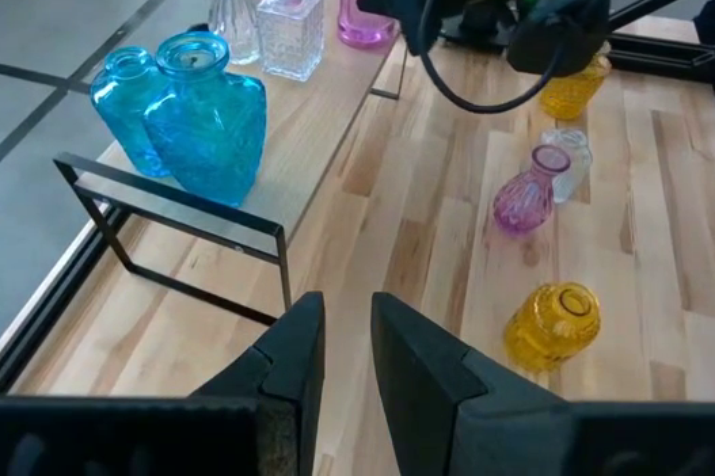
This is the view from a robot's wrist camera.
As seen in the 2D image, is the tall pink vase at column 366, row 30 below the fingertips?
no
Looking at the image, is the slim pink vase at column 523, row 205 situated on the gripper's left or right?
right
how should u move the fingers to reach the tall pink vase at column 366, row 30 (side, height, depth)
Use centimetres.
right: 4.6cm, then up: 10.2cm, then forward: 42.5cm
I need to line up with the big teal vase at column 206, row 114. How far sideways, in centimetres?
left: 7.9cm
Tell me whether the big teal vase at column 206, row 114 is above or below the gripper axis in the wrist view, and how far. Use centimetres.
up: 3.2cm
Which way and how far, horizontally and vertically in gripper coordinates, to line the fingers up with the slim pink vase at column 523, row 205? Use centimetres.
right: 21.6cm, then down: 7.6cm
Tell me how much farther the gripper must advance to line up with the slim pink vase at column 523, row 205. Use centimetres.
about 36.3cm
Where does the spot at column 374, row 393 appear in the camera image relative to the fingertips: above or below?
below
